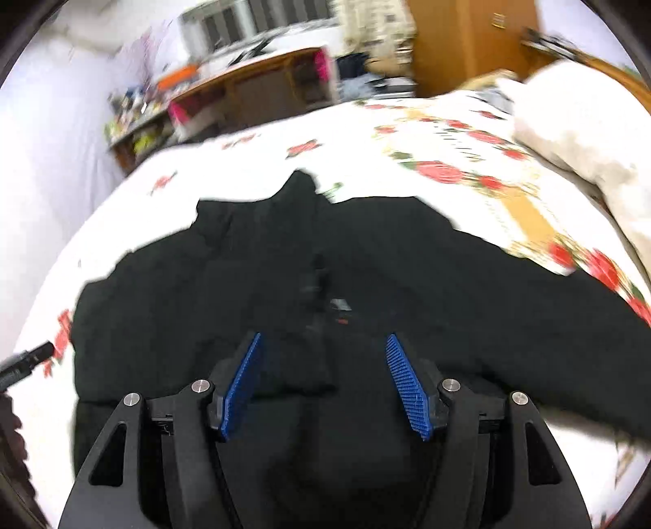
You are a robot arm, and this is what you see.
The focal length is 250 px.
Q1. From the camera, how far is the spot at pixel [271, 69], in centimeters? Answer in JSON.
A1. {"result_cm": 108.4}

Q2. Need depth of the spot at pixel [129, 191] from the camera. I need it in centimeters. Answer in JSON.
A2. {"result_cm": 68.6}

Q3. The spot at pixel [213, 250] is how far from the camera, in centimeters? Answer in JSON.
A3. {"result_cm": 29.6}

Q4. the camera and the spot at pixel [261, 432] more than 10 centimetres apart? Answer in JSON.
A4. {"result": true}

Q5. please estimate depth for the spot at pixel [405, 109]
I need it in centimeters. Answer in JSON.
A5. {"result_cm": 72.5}

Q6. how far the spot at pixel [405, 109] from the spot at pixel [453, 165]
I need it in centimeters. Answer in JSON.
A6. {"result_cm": 48.5}

